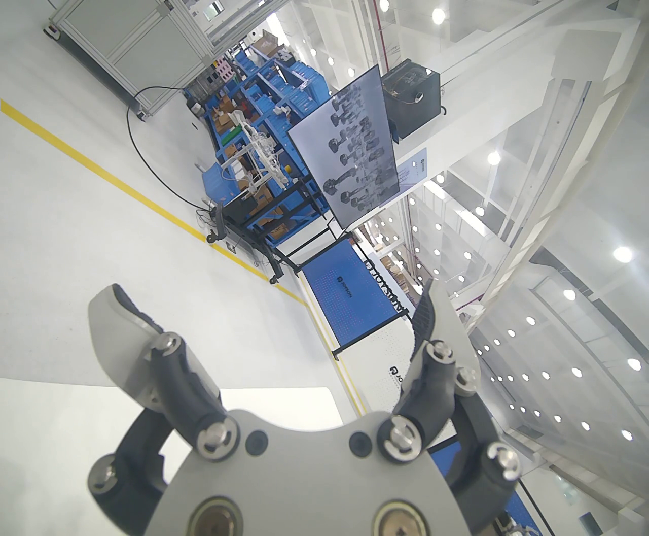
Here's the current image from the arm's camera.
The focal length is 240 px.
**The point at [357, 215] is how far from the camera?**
Roughly 258.6 centimetres from the viewpoint.

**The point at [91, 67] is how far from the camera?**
Roughly 181.9 centimetres from the viewpoint.

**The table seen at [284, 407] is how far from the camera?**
Roughly 55.1 centimetres from the viewpoint.

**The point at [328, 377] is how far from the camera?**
Roughly 263.4 centimetres from the viewpoint.

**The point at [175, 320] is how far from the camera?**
Roughly 124.5 centimetres from the viewpoint.

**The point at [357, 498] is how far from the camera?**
Roughly 5.0 centimetres from the viewpoint.

